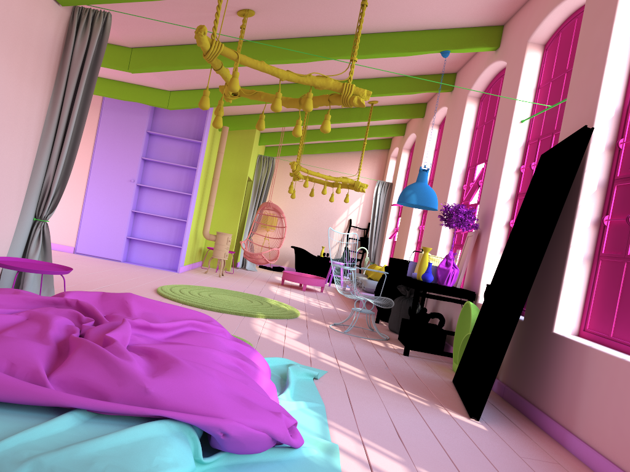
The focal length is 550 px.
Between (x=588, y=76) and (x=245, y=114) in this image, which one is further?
(x=245, y=114)

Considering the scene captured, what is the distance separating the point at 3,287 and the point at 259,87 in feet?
17.4

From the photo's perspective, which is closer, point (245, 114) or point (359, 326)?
point (359, 326)

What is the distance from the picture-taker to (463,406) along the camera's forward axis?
13.8 feet

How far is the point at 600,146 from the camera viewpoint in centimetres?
415

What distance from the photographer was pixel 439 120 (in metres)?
10.1

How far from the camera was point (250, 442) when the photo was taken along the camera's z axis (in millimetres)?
2366

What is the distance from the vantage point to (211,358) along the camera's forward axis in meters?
2.77

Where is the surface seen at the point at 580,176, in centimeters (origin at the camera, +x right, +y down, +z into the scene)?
(204, -50, 418)

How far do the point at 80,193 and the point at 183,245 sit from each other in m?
1.99

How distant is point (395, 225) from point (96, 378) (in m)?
11.1

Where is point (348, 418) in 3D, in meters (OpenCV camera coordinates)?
(0.21, 1.10, 3.40)

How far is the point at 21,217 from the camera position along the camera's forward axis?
4.82 m

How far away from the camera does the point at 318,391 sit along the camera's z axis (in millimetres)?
3877

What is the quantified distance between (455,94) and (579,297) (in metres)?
5.28

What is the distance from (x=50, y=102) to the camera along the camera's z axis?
16.3ft

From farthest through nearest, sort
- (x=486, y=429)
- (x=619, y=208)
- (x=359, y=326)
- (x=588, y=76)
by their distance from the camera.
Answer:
(x=359, y=326) → (x=588, y=76) → (x=619, y=208) → (x=486, y=429)

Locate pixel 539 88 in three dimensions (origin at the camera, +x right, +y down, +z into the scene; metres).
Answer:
(2.42, -1.66, 5.86)

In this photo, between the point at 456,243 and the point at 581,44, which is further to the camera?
the point at 456,243

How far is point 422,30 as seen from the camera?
22.3 ft

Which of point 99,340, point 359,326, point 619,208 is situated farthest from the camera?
point 359,326

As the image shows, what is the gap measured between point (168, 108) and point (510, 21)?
5.20m

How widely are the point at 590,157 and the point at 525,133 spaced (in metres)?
1.87
